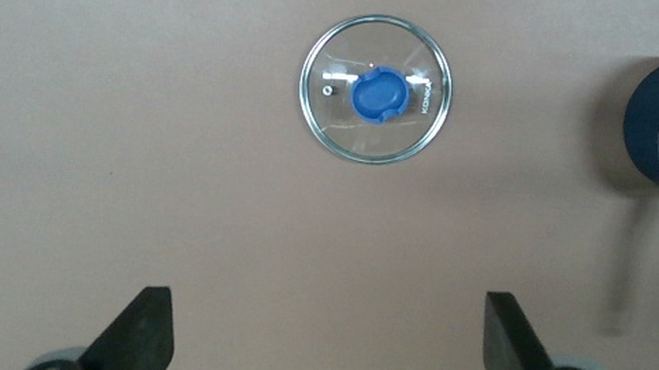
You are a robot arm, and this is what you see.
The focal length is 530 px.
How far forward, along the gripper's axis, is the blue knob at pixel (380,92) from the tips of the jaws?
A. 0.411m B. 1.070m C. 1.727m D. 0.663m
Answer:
A
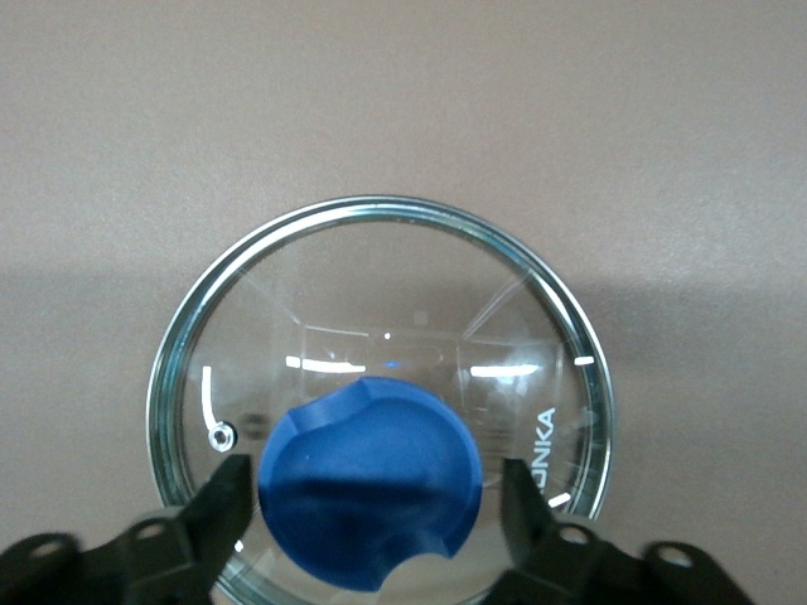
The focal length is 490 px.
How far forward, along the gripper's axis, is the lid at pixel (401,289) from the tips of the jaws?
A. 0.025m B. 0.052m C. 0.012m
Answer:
A
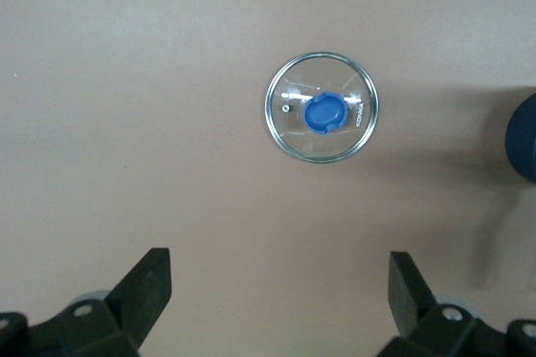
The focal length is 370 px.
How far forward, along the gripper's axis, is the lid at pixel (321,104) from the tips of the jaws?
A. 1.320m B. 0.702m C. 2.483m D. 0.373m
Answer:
D
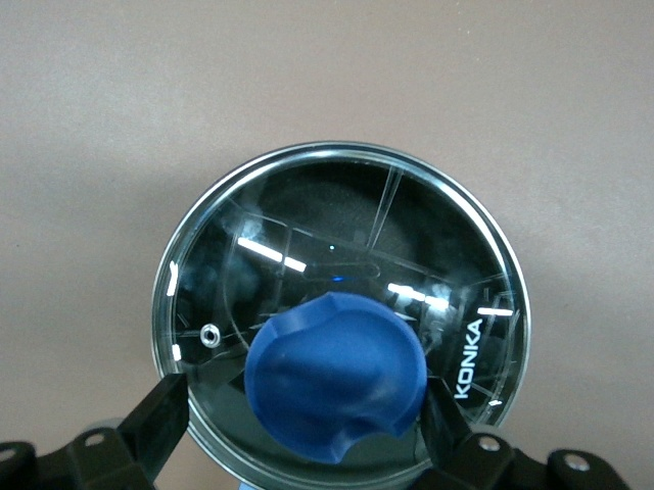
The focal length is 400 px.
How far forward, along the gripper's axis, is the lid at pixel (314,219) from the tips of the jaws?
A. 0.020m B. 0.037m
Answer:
B
